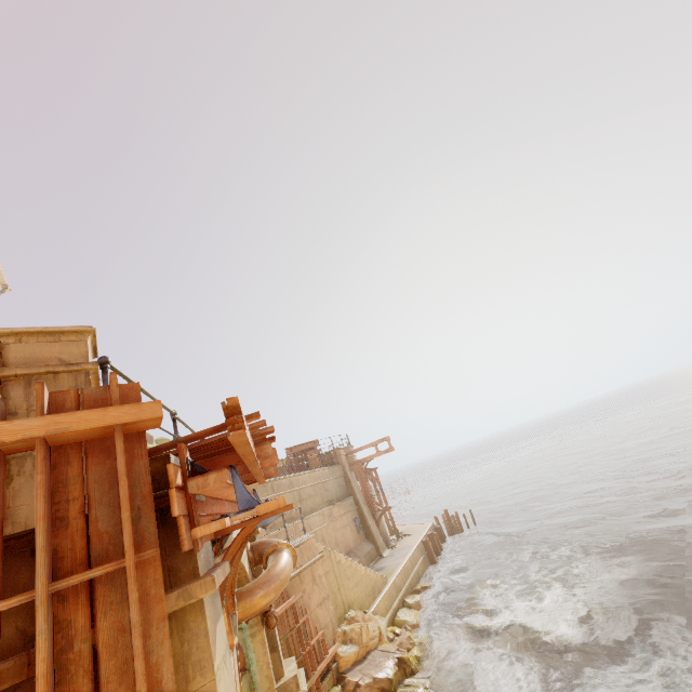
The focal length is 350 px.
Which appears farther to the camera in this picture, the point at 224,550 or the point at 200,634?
the point at 224,550

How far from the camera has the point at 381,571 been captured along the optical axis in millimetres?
18203

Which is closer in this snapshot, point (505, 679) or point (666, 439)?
point (505, 679)

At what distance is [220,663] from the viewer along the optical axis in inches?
100

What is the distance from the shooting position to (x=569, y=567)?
16.9 meters

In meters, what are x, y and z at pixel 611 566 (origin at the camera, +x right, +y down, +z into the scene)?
(11.95, 9.90, 15.57)

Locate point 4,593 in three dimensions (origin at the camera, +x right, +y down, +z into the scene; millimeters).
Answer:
(-2047, 1483, 2076)

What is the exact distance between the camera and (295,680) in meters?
7.46

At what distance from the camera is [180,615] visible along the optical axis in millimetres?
2410

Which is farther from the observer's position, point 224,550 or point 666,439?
point 666,439

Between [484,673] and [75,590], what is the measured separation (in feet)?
43.7

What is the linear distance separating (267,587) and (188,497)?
5104 mm

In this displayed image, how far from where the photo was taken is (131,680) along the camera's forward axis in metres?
2.08

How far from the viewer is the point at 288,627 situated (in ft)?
31.0

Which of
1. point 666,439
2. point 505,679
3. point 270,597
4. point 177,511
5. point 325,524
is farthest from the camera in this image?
point 666,439

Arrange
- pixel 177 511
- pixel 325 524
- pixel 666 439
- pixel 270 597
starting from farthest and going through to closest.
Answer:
1. pixel 666 439
2. pixel 325 524
3. pixel 270 597
4. pixel 177 511

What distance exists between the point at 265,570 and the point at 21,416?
5942 millimetres

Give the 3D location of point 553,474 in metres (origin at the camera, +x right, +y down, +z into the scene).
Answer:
(25.70, 15.90, 42.94)

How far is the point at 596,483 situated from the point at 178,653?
38207 mm

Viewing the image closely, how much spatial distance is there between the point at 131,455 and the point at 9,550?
80 centimetres

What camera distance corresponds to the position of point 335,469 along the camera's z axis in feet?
73.8

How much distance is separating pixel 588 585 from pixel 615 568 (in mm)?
2180

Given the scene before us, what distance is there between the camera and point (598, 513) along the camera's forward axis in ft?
75.7
